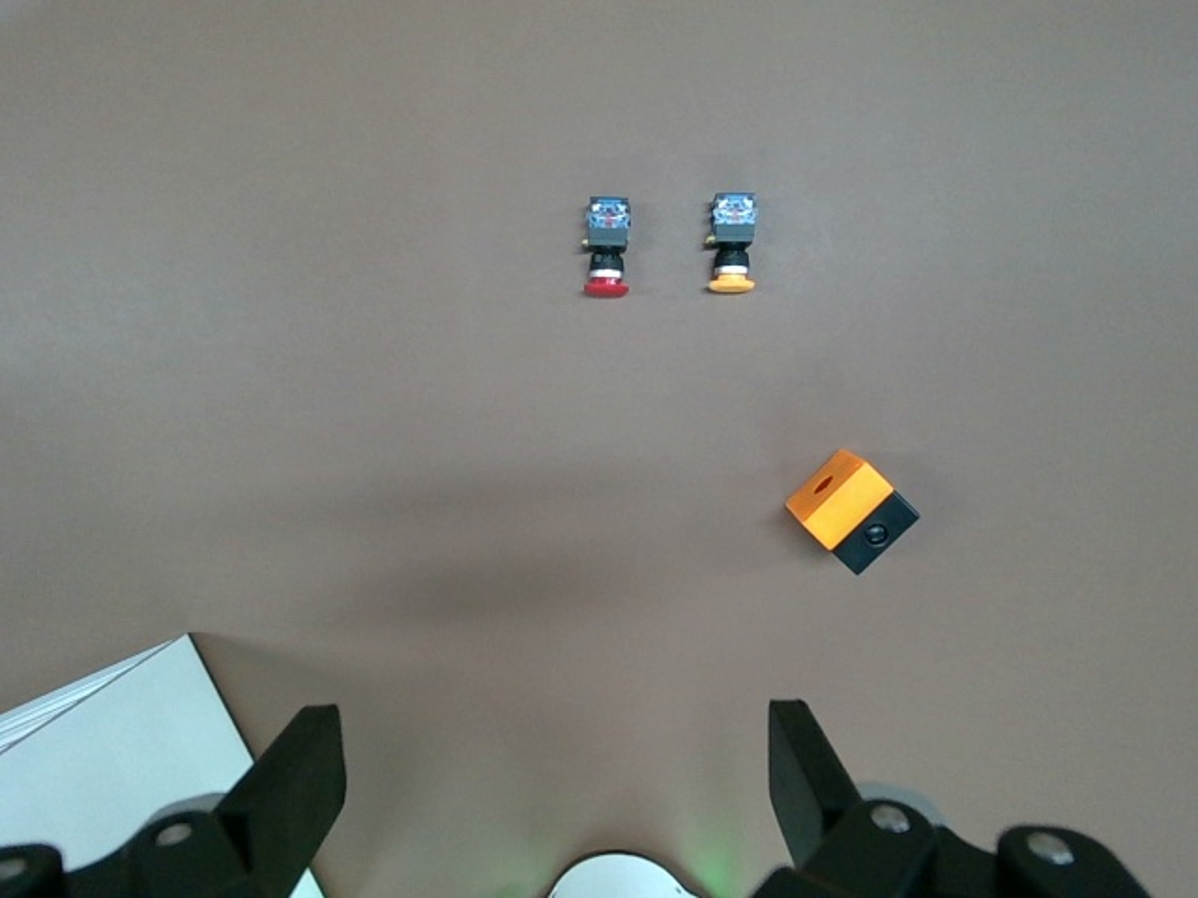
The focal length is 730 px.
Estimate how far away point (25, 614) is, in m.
0.709
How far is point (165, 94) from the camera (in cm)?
62.7
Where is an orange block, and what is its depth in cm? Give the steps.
Pixel: (847, 487)
Opposite edges: (806, 529), (871, 466)
Apparent size = √((871 - 806)² + (529 - 466)²) = 91 px
Actual size ≈ 7.2 cm
Distance = focal length × actual size / apparent size = 730 × 7.2 / 91 = 57.8 cm
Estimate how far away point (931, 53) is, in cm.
59.6
